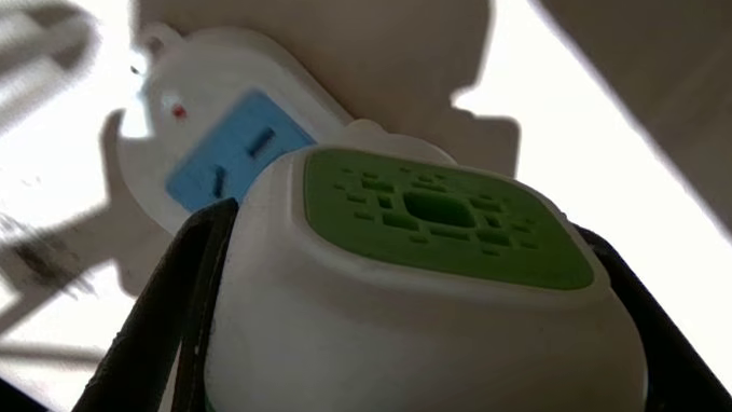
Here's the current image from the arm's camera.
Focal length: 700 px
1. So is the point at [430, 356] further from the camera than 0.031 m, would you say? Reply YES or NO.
YES.
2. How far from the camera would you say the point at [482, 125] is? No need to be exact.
0.21 m.
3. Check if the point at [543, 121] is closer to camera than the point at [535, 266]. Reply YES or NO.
NO.
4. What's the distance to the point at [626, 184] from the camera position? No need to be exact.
0.22 m.
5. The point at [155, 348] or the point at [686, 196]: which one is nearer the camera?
The point at [155, 348].
